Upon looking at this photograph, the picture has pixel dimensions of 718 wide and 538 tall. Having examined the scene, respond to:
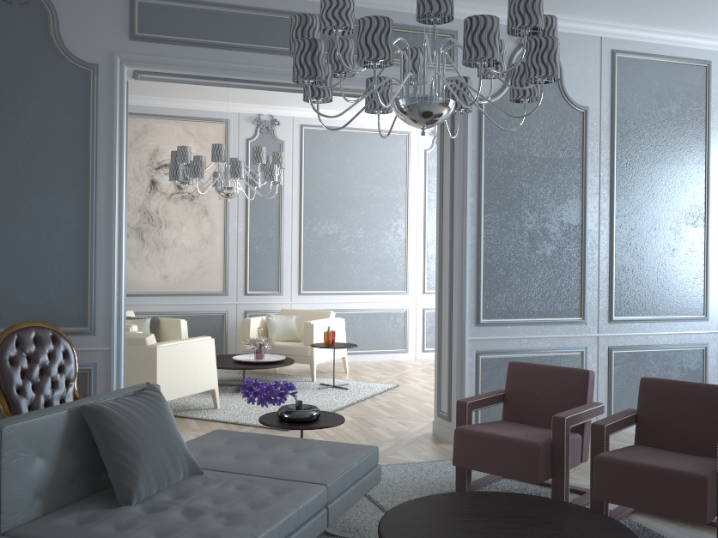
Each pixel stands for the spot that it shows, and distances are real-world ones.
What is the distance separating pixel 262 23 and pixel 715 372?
3.94 m

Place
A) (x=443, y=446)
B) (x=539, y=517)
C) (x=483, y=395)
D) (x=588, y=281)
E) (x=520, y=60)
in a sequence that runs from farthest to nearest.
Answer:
(x=588, y=281) > (x=443, y=446) > (x=483, y=395) > (x=539, y=517) > (x=520, y=60)

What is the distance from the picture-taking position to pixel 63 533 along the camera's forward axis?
2.18 metres

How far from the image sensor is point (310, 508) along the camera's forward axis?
2543 millimetres

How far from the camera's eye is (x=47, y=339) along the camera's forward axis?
3760mm

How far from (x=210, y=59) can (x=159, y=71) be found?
0.29 meters

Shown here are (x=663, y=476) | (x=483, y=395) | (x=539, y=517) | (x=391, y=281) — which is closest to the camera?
(x=539, y=517)

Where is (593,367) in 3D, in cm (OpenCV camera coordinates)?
(156, 66, 513)

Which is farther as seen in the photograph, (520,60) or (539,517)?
(539,517)

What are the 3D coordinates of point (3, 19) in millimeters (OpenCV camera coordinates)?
(-1824, -1284, 3845)

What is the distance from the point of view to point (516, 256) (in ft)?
16.1

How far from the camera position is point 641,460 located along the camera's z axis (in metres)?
3.11

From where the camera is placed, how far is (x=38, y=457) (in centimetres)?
233

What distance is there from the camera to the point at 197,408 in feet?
18.7

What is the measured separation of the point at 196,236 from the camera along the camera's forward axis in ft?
25.6

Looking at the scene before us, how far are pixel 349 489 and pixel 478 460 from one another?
0.89 m

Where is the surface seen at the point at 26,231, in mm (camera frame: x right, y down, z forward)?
(-1727, -196, 3908)

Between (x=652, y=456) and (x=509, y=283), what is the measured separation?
1829 mm

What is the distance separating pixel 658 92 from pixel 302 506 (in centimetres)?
410

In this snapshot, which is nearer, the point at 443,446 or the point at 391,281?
the point at 443,446

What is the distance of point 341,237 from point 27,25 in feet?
15.8

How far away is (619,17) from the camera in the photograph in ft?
16.3

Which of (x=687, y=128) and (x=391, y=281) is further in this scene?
(x=391, y=281)
